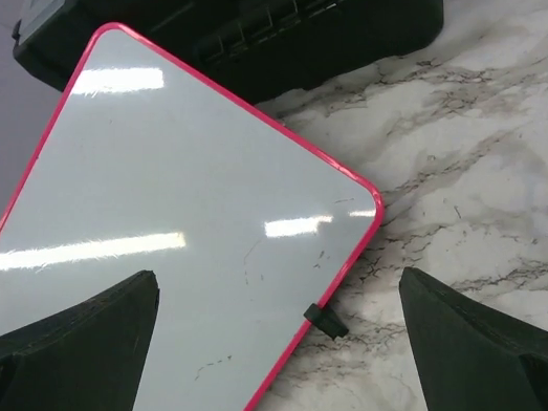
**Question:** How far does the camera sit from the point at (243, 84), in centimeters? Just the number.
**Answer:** 41.9

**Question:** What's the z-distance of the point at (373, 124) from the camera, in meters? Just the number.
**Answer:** 0.379

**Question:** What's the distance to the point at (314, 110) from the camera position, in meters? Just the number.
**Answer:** 0.432

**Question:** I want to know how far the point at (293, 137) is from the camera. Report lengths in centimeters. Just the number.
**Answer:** 32.8

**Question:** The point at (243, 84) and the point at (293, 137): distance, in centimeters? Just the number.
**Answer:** 12.2

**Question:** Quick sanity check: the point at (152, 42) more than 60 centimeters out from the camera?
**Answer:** no

